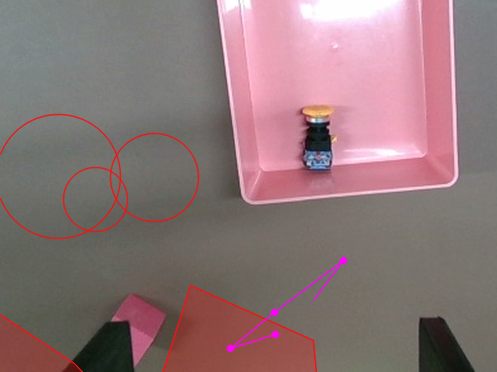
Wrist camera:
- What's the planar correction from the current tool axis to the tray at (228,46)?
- left by 2.8 inches, up by 5.0 inches
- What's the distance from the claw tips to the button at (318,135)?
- 17.6 inches
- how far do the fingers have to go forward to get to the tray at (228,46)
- 15.1 inches
